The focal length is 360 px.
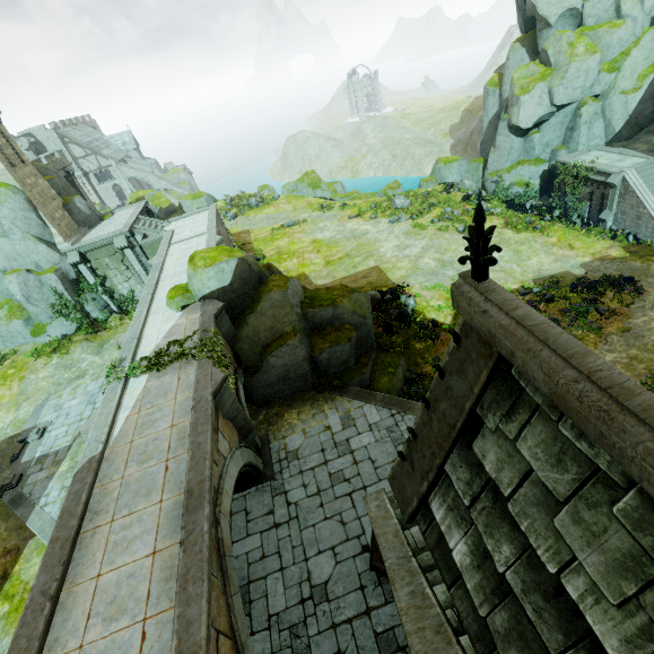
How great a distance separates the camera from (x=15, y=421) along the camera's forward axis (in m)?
23.0

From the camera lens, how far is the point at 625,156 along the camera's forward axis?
23.7 m

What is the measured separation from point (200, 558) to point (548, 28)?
38193 mm

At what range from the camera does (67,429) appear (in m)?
20.9

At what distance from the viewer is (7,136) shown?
25.7 m

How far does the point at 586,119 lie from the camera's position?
25597 millimetres

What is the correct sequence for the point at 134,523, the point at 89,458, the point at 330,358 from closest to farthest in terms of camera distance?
1. the point at 134,523
2. the point at 89,458
3. the point at 330,358

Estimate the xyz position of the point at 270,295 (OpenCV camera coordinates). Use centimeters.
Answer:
(-259, -149, 1691)

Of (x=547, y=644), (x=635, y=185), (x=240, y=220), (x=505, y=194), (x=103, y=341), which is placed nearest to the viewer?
(x=547, y=644)

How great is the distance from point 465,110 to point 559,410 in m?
76.8

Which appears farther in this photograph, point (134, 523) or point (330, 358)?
point (330, 358)

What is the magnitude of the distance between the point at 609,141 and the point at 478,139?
34309 mm

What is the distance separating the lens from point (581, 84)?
25.0 m

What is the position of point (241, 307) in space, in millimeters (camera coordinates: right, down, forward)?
(-4218, -975, 18114)

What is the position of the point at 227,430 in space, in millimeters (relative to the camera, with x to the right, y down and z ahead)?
(-3438, 3611, 12826)

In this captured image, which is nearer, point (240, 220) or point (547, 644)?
point (547, 644)

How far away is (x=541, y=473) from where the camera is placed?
11.0 feet

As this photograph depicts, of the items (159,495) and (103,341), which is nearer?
(159,495)

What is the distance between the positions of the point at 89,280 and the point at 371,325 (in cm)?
2284

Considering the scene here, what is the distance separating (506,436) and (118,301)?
32424 mm

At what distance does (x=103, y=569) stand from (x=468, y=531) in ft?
28.7

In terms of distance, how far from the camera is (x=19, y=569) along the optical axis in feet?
52.0

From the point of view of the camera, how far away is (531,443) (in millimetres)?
3488
